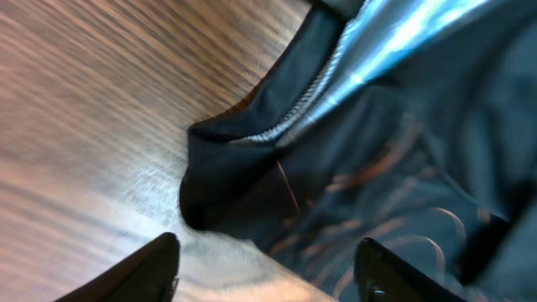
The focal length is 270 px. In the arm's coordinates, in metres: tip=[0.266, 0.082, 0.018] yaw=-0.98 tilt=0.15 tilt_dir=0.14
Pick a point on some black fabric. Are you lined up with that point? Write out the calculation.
Black fabric: pixel (409, 170)
Going straight down, the gripper lands at: (263, 207)
Offset right in the picture ~ 0.065 m
Offset up in the picture ~ 0.016 m
Picture right, in the arm's axes = (cos(yaw), sin(yaw)) = (cos(-0.98), sin(-0.98)) = (0.557, -0.830)
Picture up, in the arm's axes = (-sin(yaw), cos(yaw)) = (0.830, 0.557)
Move = offset right * picture right + offset up * picture up = 0.065 * (0.557, -0.830) + 0.016 * (0.830, 0.557) = (0.049, -0.045) m
Target = tip + move = (0.266, 0.082) + (0.049, -0.045) = (0.315, 0.037) m
Distance to move = sqrt(0.049**2 + (-0.045)**2) = 0.067 m
Lined up (within 0.02 m)? 0.067 >= 0.02, so no
